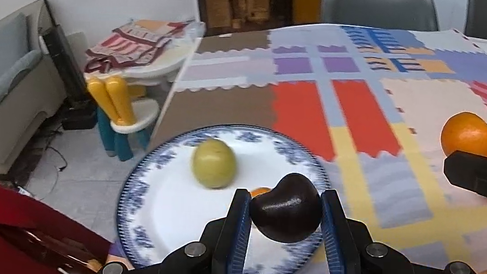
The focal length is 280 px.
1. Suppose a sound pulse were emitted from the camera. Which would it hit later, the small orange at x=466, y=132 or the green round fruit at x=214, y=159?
the green round fruit
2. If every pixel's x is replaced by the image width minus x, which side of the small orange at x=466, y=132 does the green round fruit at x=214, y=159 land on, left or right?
right
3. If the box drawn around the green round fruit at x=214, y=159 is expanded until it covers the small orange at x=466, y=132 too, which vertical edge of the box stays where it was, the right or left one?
left
